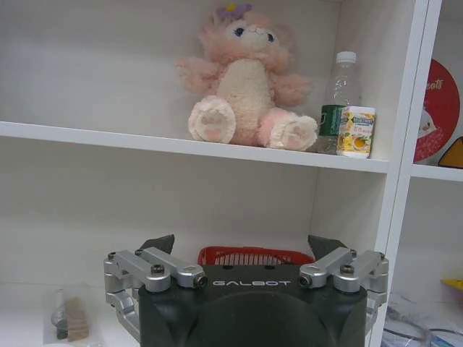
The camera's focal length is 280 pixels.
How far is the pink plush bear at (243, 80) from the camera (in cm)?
50.4
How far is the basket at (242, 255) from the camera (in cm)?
63.4
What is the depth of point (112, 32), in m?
0.57
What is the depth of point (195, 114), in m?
0.41
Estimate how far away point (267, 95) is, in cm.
50.3
